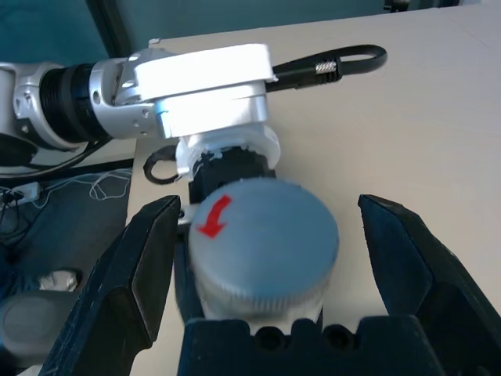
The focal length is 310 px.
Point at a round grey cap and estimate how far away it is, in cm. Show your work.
Pixel: (263, 234)
Edges: (189, 250), (337, 237)
Span in the image = √((337 - 189)² + (250 - 237)²) = 149 px
True span ≈ 5.0 cm
Distance from the camera = focal length · true span / span in the image = 310 · 5.0 / 149 = 10.4 cm
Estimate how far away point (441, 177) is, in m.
0.34
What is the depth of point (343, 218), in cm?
31.7
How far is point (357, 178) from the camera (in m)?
0.35
